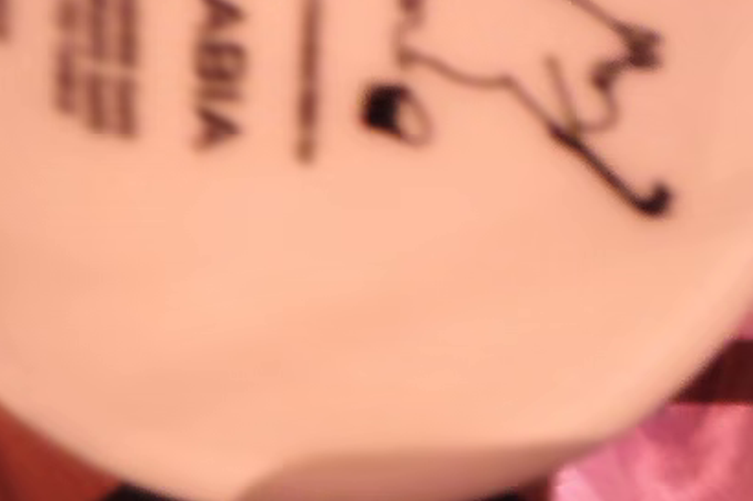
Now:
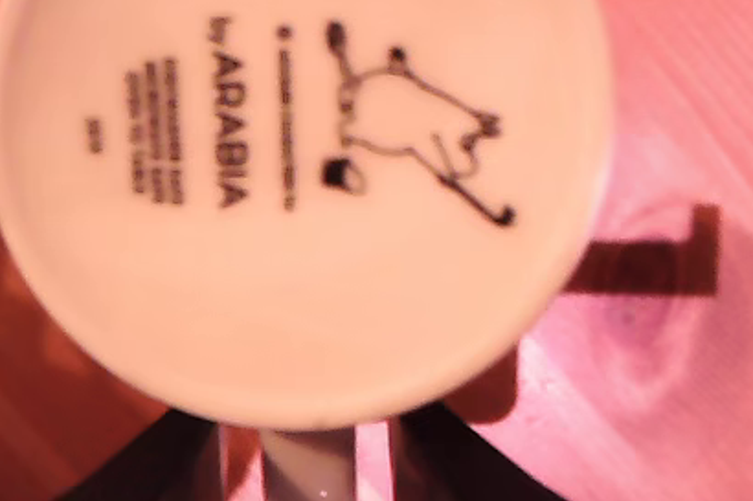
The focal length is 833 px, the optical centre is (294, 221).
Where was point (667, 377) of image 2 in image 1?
[706, 480]
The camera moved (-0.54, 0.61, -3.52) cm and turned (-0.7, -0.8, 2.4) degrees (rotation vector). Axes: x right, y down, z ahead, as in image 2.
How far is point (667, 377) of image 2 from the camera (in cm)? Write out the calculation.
In image 1: (706, 480)
Lens distortion: small
Corrected for the turn = (706, 480) rotated by (0.7, 0.8, -2.4) degrees = (729, 453)
Parallax in y = 453 − 377 = 76 px
Pixels from centre = 453 − 221 = 232 px
Depth = (focal length × move down − pixels from centre × move ahead) ÷ parallax = (833 × 0.61 − 232 × (-3.52)) ÷ 76 = (508.13 − (-816.64)) ÷ 76 = 1324.77 ÷ 76 = 17.4 cm
